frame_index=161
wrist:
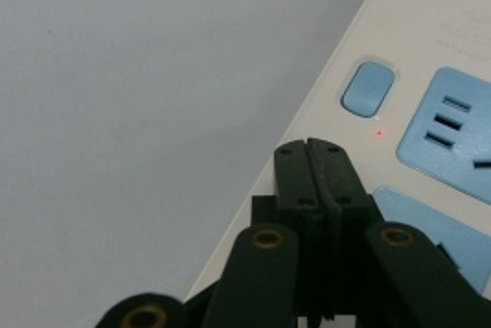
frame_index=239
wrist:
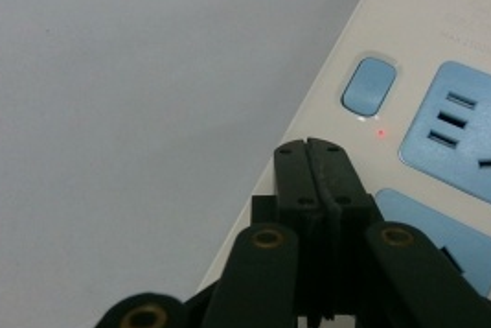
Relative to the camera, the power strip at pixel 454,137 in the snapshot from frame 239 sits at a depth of 4 in.
